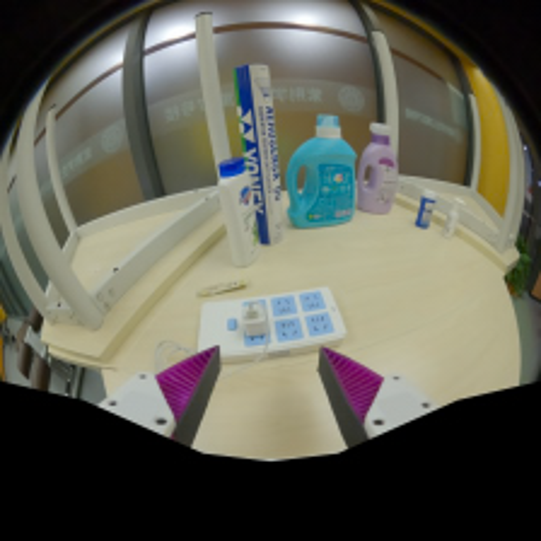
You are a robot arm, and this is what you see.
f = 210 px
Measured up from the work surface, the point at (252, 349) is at 27 millimeters.
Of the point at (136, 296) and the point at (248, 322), the point at (136, 296) is lower.
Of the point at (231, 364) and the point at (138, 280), the point at (138, 280) is higher.
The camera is 272 millimeters above the work surface.
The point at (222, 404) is 0 millimeters above the work surface.
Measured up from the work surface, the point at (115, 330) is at 28 millimeters.
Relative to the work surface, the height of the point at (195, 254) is 16 millimeters.
